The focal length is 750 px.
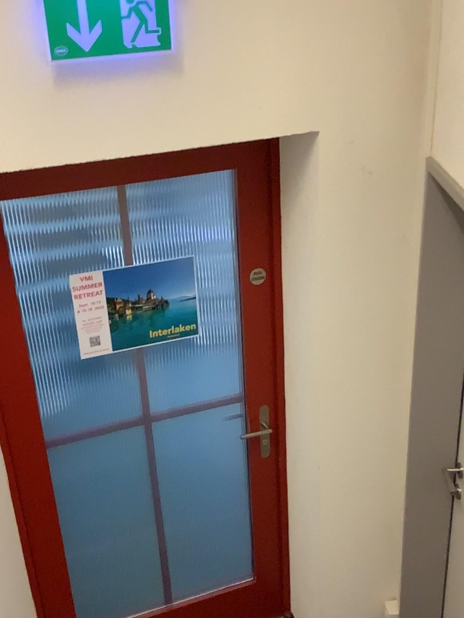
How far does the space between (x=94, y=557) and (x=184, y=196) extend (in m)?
1.45

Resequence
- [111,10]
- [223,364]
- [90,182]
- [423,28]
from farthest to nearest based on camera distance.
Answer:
[223,364], [90,182], [423,28], [111,10]

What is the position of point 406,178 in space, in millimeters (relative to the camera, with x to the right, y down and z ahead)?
(522, -389, 2271)

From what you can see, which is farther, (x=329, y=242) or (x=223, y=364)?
(x=223, y=364)

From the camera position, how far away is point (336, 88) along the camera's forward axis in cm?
209

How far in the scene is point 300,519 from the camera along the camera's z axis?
2.69m

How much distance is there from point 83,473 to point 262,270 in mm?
969

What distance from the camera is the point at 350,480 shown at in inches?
104

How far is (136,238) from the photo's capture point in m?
2.42

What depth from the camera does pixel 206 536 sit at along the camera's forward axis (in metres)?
3.00

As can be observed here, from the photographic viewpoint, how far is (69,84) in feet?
6.01

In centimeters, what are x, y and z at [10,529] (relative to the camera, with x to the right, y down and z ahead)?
(-74, 74, 245)

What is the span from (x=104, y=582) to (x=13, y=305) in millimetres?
1454

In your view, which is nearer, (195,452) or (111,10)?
(111,10)

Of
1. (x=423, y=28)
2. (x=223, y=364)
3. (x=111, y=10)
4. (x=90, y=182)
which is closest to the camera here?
(x=111, y=10)

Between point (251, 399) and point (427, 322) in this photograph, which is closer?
point (427, 322)

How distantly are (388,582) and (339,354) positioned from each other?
1076mm

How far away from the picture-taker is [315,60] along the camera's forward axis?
6.69 feet

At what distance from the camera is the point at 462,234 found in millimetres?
2167

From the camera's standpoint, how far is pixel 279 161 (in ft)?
7.94

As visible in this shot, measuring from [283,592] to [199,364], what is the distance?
116 centimetres

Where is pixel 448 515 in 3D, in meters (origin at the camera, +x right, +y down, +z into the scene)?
(0.75, 0.72, 2.58)

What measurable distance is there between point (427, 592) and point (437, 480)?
0.50 metres
